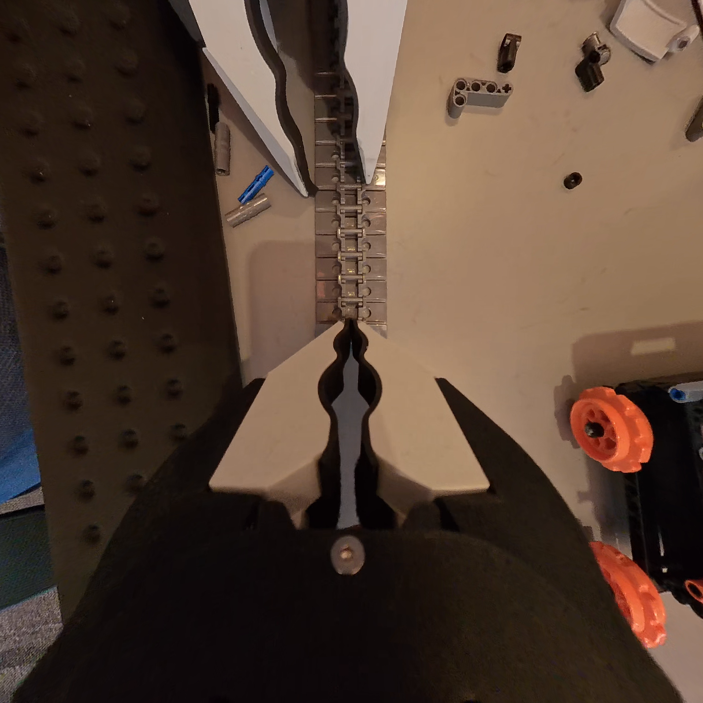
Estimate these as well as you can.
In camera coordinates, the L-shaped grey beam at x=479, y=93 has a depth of 16 centimetres.
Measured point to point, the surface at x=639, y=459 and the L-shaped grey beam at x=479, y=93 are 19 centimetres apart.
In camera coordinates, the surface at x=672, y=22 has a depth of 16 centimetres.
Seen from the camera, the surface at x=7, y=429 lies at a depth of 20 centimetres.
